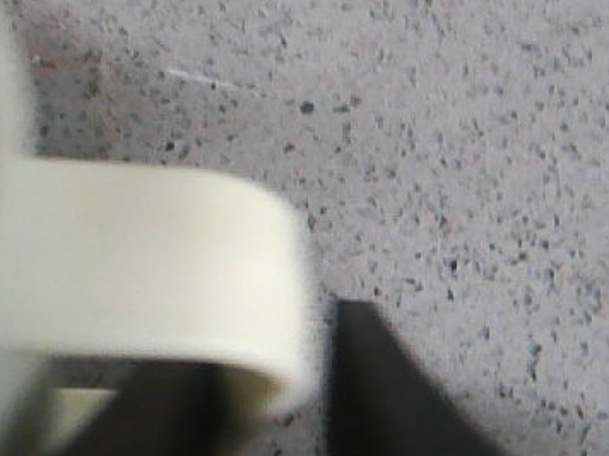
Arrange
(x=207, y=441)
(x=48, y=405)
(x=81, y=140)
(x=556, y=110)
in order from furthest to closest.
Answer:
1. (x=556, y=110)
2. (x=81, y=140)
3. (x=48, y=405)
4. (x=207, y=441)

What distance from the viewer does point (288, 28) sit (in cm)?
20.2

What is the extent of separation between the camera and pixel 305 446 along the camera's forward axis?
15.7cm

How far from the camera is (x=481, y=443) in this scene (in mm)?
81

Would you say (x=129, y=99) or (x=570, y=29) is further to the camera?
(x=570, y=29)

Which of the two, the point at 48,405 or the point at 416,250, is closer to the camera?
the point at 48,405

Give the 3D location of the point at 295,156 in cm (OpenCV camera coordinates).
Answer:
(-0.2, -1.6, 18.6)

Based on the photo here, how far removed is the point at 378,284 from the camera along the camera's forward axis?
0.575 feet

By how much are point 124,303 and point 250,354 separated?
14mm

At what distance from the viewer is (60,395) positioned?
5.28 inches

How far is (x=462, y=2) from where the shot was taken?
0.216 m

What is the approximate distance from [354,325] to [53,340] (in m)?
0.042

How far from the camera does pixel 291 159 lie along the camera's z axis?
0.185 m

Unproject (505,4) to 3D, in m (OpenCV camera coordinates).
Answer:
(0.052, -0.058, 0.218)

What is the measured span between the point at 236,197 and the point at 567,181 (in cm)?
12.9

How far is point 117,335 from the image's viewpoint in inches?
3.00

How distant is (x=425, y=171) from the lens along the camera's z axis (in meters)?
0.190

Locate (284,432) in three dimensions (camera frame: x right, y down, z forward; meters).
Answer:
(-0.004, 0.037, 0.157)

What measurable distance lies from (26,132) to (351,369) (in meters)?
0.110

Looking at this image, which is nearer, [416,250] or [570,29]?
[416,250]

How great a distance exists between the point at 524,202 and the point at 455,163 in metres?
0.017

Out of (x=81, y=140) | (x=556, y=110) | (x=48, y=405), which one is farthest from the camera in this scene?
(x=556, y=110)
